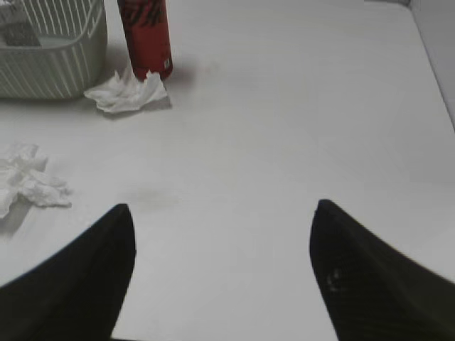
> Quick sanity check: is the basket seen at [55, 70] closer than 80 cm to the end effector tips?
Yes.
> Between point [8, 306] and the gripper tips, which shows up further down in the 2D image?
Point [8, 306].
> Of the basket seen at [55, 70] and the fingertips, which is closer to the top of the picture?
The basket seen at [55, 70].
